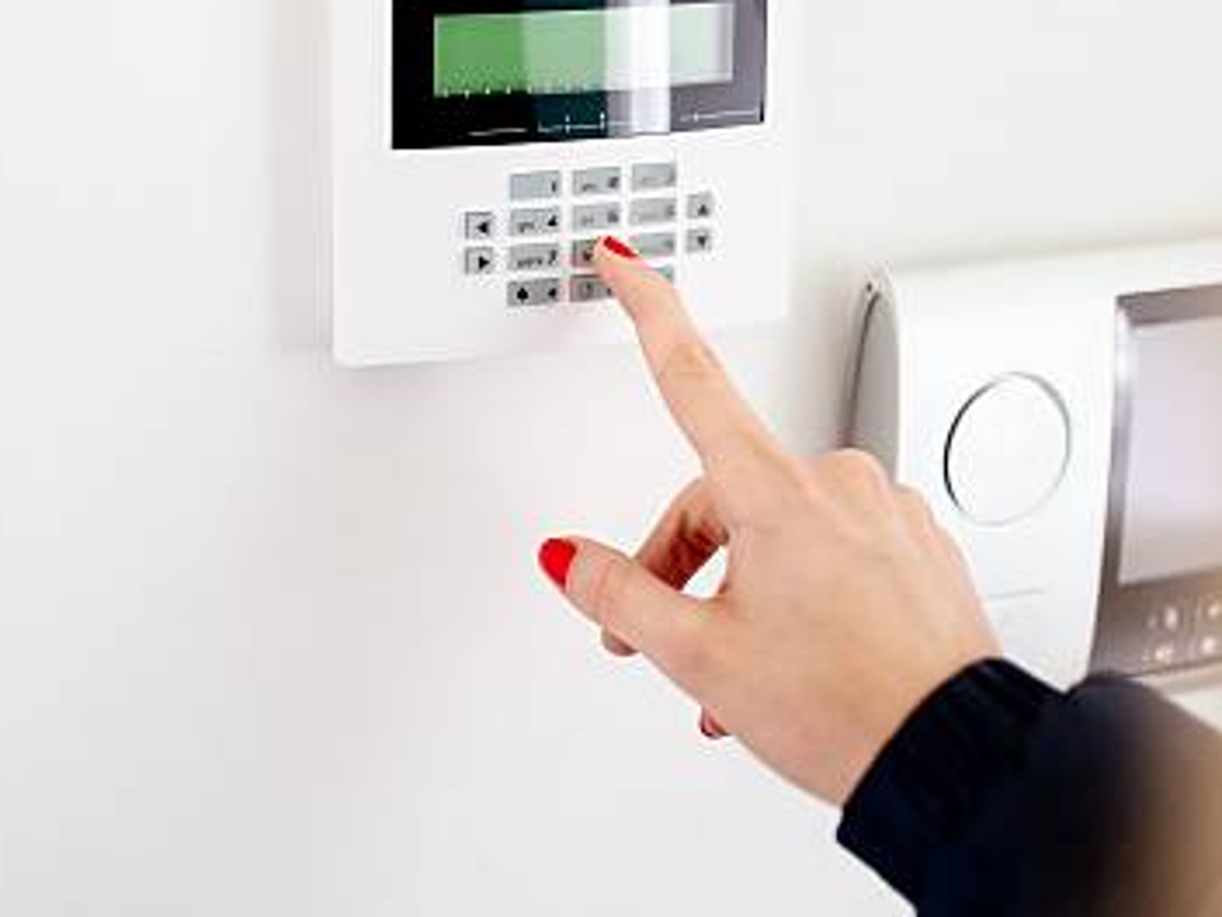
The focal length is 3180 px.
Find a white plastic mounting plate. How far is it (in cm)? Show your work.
Pixel: (553, 140)
Opposite edges: (335, 217), (789, 57)
Span in pixels = √((789 - 335)² + (217 - 57)²) = 481 px
Actual span ≈ 15.1 cm
Depth = focal length · actual span / span in pixels = 3180 · 15.1 / 481 = 99.8 cm
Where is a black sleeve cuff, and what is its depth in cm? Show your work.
Pixel: (942, 769)
Opposite edges: (866, 863), (1022, 672)
Span in pixels = √((1022 - 866)² + (863 - 672)²) = 247 px
Actual span ≈ 6.4 cm
Depth = focal length · actual span / span in pixels = 3180 · 6.4 / 247 = 82.4 cm
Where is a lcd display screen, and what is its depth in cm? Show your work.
Pixel: (578, 53)
Opposite edges: (394, 67), (765, 39)
Span in pixels = √((765 - 394)² + (67 - 39)²) = 372 px
Actual span ≈ 11.6 cm
Depth = focal length · actual span / span in pixels = 3180 · 11.6 / 372 = 99.2 cm
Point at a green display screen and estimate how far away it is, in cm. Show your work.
Pixel: (584, 50)
Opposite edges: (435, 57), (730, 43)
Span in pixels = √((730 - 435)² + (57 - 43)²) = 295 px
Actual span ≈ 9.2 cm
Depth = focal length · actual span / span in pixels = 3180 · 9.2 / 295 = 99.2 cm
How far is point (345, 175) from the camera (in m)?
0.979
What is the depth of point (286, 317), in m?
1.003
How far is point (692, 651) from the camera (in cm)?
89.6
